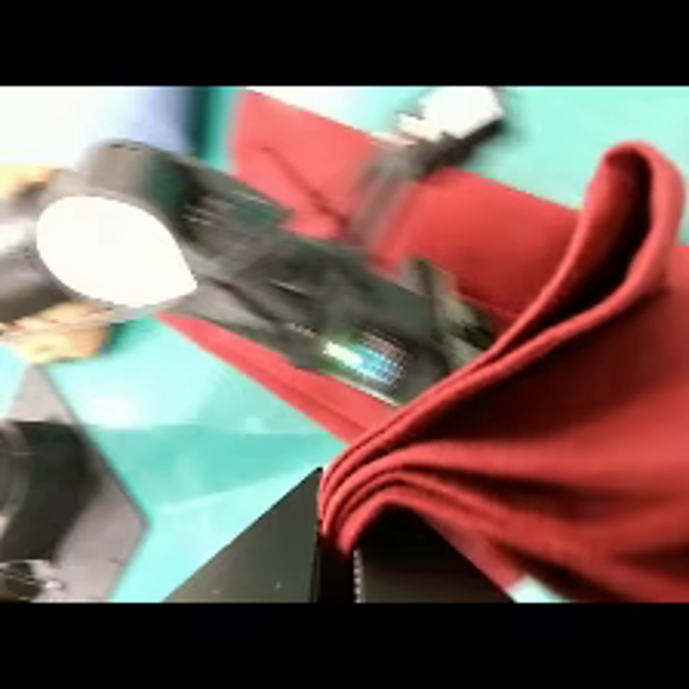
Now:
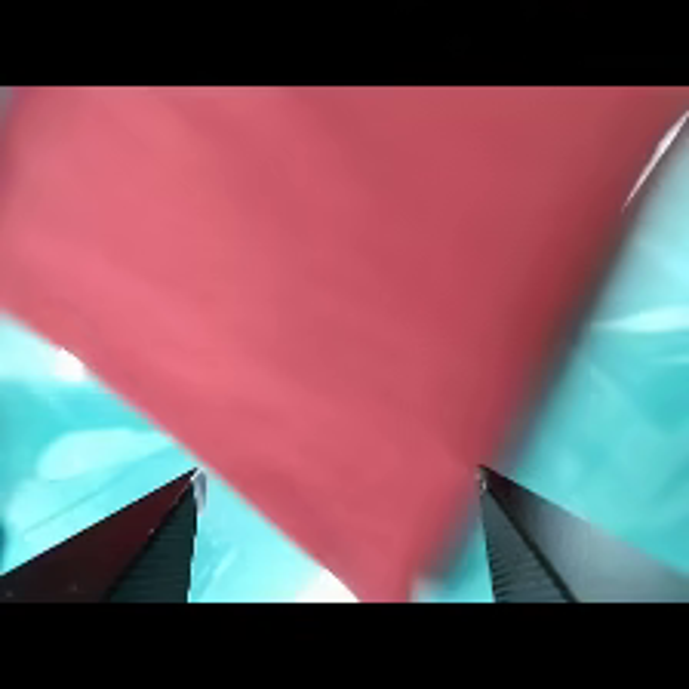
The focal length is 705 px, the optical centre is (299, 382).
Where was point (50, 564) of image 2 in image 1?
on the gripper
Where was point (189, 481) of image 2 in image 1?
on the gripper
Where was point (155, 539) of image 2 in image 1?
on the gripper
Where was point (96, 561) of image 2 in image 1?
on the gripper
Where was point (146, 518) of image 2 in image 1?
on the gripper
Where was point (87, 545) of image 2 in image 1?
on the gripper
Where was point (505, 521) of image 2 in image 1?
on the gripper
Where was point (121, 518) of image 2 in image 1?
on the gripper
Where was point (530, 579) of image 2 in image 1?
on the gripper
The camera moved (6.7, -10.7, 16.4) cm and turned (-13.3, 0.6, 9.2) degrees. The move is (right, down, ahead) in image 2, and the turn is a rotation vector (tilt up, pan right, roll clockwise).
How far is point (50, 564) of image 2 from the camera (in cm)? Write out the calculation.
Same point in image 1: it moves with the camera, so can't triangulate
Depth ≈ 11.5 cm
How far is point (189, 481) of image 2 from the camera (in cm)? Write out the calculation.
Same point in image 1: it moves with the camera, so can't triangulate
Depth ≈ 15.9 cm
